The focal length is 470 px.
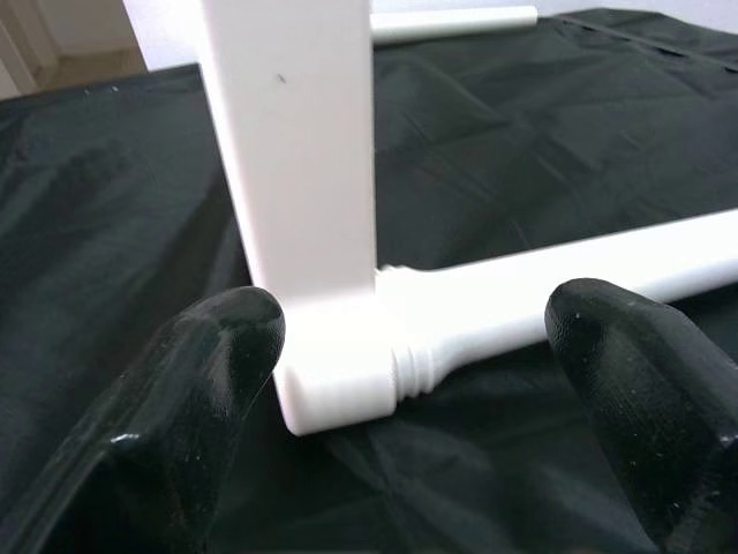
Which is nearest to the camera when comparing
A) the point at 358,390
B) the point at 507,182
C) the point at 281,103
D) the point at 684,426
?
the point at 684,426

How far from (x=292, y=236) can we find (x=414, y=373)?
58 millimetres

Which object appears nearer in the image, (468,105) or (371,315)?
(371,315)

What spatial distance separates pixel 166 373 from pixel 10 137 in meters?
0.447

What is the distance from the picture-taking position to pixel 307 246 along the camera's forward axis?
0.419ft

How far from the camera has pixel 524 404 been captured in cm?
15.9

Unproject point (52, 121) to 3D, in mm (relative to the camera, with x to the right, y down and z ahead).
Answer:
(-286, -138, 415)

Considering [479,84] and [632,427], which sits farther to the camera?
[479,84]

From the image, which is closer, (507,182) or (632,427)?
(632,427)

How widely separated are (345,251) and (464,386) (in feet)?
0.230

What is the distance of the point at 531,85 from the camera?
43.1 centimetres

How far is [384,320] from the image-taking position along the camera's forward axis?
146 millimetres

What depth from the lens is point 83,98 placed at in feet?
1.464

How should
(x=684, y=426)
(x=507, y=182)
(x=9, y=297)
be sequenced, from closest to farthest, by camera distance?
(x=684, y=426) → (x=9, y=297) → (x=507, y=182)

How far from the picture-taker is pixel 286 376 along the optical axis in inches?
5.31

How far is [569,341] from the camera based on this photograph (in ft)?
0.302

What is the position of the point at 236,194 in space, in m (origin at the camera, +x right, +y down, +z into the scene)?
(-0.034, -0.020, 0.116)

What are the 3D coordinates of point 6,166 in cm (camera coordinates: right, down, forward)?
(-27.4, -8.1, 34.8)

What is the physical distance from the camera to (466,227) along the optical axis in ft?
0.828

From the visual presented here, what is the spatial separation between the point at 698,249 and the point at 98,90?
20.30 inches

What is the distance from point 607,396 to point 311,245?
8.0 cm

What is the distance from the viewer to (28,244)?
0.866 feet

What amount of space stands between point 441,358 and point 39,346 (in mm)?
168
